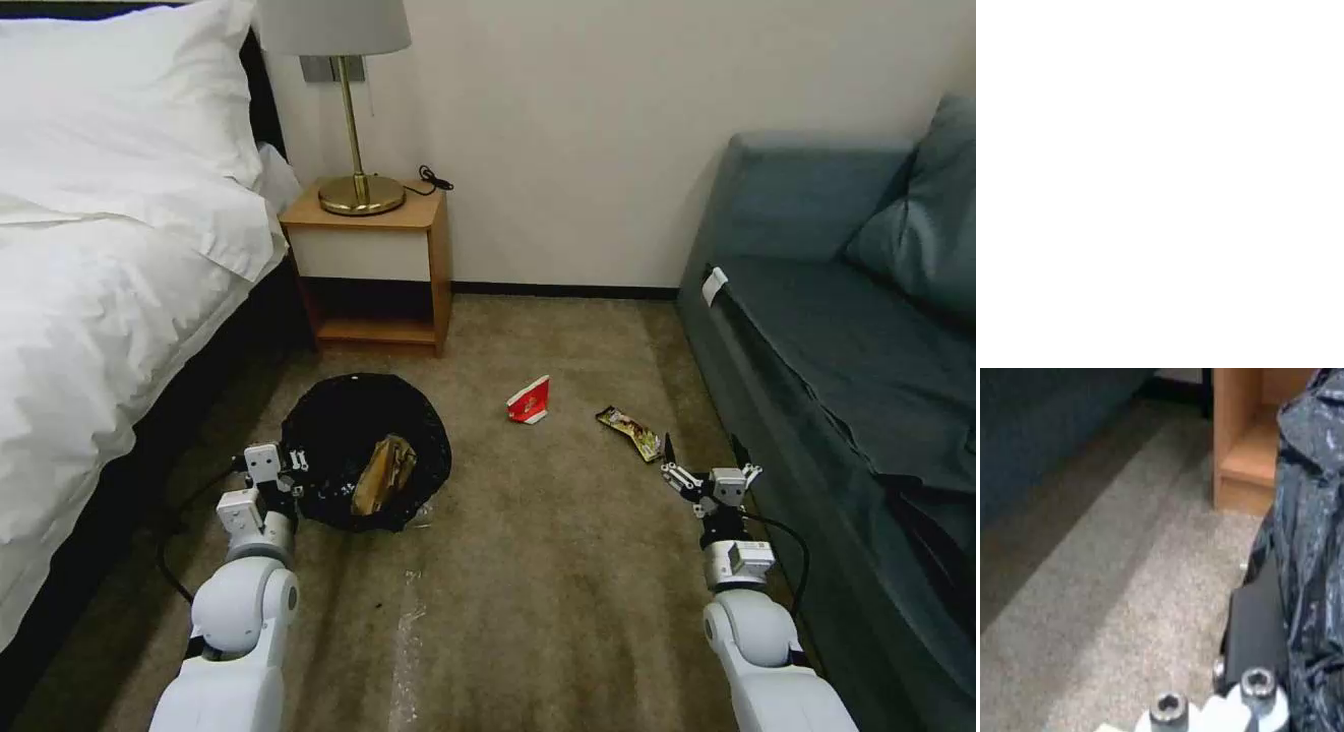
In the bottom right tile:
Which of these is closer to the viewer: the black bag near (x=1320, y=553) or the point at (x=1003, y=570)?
The black bag near (x=1320, y=553)

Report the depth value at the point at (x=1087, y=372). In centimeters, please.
About 61.8 centimeters

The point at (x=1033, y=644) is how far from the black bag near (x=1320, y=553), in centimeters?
About 61.5 centimeters

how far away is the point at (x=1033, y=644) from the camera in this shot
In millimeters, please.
About 670 millimeters

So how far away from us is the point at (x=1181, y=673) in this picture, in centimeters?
About 60.3 centimeters

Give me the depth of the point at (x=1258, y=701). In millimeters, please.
About 90 millimeters

